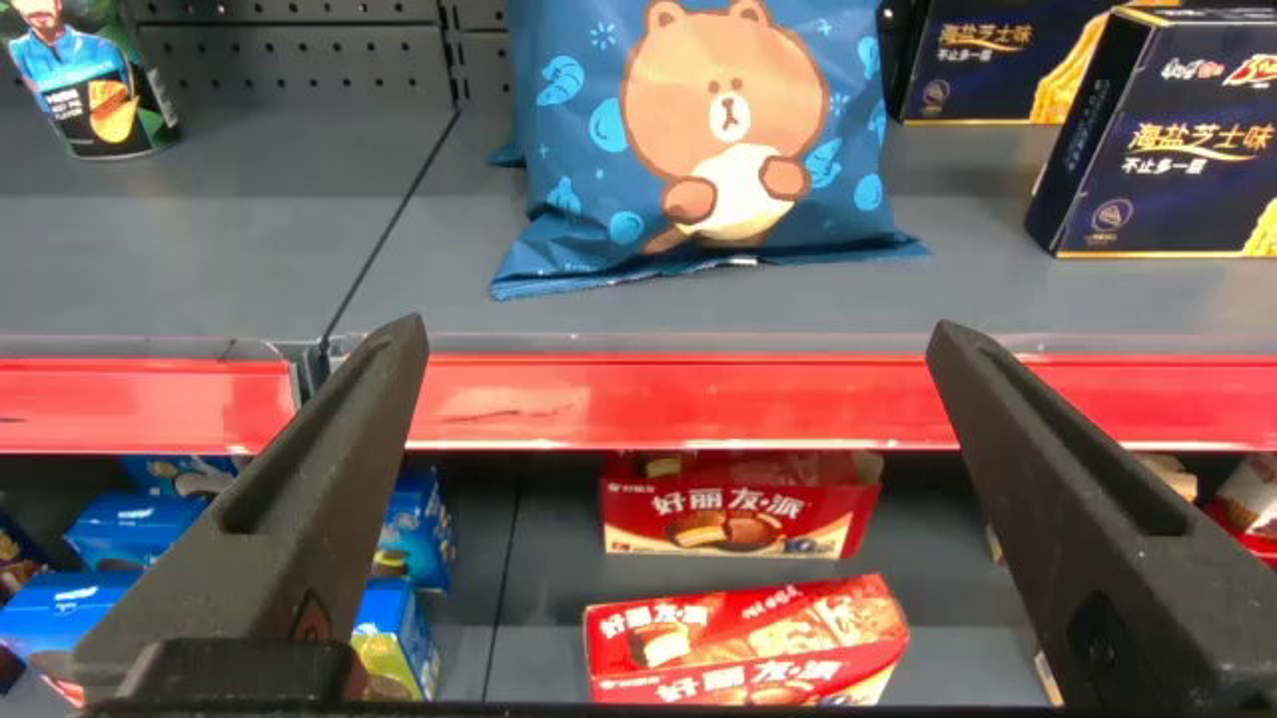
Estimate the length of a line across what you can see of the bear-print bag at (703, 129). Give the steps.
Physical size ≈ 15.7 cm
Edges: (519, 149), (884, 111)
Size in pixels = √((884 - 519)² + (149 - 111)²) = 367 px
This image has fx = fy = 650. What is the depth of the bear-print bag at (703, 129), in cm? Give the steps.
Distance = focal length × physical size / size in pixels = 650 × 15.7 / 367 = 27.8 cm
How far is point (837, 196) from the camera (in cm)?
27.3
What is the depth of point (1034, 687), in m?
0.538
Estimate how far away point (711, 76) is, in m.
0.252
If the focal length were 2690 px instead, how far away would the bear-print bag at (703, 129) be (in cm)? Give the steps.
Distance = focal length × physical size / size in pixels = 2690 × 15.7 / 367 = 115.1 cm
